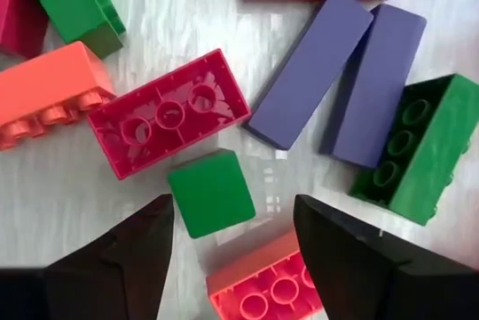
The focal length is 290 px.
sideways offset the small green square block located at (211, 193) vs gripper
0.3 inches to the left
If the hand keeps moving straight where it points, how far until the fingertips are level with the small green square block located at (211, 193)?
0.4 inches
